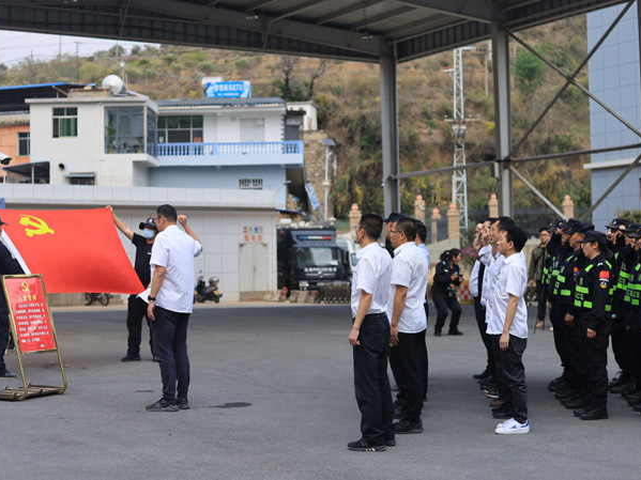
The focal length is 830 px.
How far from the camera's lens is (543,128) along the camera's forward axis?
68.8 metres

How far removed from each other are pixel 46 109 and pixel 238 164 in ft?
34.5

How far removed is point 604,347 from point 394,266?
2551 mm

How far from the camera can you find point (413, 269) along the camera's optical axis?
7331mm

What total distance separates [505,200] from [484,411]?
54.9ft

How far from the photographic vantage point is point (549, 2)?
920 inches

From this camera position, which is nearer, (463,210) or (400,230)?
(400,230)

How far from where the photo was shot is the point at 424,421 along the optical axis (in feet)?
26.2

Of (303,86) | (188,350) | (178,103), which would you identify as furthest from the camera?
(303,86)

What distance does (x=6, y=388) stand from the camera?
29.1 feet

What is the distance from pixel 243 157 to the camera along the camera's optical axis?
45500 millimetres

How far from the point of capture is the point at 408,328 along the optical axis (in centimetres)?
755

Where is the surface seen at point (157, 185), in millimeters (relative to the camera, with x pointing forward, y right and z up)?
(45512, -9031, 3032)

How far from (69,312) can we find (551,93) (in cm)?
5614

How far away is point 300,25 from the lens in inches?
1016

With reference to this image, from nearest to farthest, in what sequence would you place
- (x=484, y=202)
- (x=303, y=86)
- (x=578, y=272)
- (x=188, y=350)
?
(x=578, y=272) < (x=188, y=350) < (x=484, y=202) < (x=303, y=86)

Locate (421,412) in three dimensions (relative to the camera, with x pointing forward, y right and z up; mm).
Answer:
(7854, 947, -1626)

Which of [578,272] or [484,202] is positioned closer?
[578,272]

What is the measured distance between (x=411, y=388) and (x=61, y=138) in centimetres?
3813

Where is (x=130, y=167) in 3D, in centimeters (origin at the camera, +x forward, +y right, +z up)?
(4256, -991, 379)

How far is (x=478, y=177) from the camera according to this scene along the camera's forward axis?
214 ft

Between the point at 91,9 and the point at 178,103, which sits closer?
the point at 91,9

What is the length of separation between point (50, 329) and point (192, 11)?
16.3 meters
